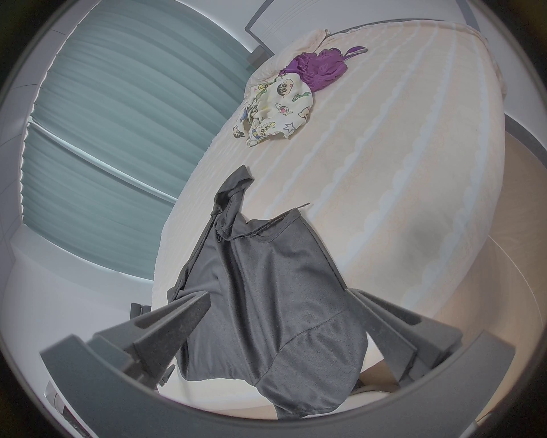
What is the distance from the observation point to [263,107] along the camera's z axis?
0.36 meters

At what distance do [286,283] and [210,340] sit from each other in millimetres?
221

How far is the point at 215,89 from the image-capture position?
3.644 ft

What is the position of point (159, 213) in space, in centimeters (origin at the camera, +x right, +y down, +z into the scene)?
(-137.3, -7.0, 152.0)

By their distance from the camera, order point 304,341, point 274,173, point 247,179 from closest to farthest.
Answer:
point 304,341
point 274,173
point 247,179

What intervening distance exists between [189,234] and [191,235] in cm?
4.4

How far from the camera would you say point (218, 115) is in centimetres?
127.2

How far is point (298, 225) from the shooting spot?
0.20m

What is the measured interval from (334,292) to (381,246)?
0.217ft

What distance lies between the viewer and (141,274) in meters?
1.80

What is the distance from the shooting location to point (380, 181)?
0.474ft

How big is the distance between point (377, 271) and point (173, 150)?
1.77m

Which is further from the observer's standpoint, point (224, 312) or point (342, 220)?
point (224, 312)

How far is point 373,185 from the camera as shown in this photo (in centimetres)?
15.0

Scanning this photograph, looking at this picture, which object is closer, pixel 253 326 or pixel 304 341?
pixel 304 341

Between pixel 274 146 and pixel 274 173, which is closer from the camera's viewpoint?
pixel 274 173

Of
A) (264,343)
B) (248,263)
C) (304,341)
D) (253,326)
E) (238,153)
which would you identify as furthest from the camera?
(238,153)

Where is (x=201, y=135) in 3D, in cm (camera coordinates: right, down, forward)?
(-73.9, -86.5, 130.7)

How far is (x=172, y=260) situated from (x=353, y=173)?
0.79 meters

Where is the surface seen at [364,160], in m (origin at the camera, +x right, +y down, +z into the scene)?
(0.120, -0.076, 0.167)

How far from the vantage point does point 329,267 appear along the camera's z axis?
0.479ft

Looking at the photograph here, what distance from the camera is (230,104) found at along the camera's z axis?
125.8cm

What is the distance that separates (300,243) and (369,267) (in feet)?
0.28
